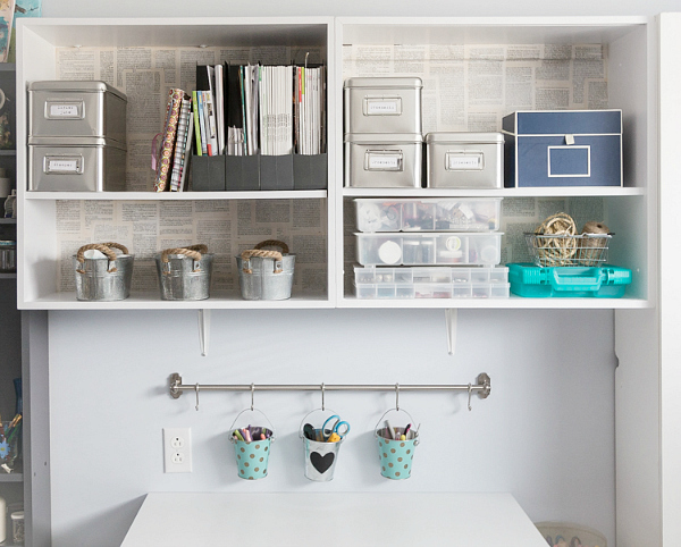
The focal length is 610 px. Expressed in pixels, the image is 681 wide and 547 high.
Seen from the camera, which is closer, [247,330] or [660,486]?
[660,486]

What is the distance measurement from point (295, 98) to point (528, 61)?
672mm

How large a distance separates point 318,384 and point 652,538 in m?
0.88

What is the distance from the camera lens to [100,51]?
5.32 ft

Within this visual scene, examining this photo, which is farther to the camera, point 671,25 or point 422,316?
point 422,316

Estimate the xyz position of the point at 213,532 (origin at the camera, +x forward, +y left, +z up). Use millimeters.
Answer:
(1454, 303, -621)

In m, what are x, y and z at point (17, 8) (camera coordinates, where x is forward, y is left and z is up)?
(1.63, 0.87, 0.71)

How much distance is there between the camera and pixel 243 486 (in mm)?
1664

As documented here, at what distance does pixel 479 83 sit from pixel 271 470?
119 cm

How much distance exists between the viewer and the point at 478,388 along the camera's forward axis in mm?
1643

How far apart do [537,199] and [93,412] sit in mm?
1338

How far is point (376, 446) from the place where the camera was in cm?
166

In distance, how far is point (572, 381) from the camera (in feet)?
5.46

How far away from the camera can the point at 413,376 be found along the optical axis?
5.43 ft

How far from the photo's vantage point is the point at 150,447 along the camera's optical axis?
1664 mm

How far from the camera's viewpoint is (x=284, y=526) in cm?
148

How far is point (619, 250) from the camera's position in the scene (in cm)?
154

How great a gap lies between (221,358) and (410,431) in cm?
55

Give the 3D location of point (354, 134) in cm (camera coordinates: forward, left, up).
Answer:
(138, -3, 32)

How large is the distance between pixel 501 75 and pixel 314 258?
2.30 ft

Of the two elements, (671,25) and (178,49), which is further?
(178,49)
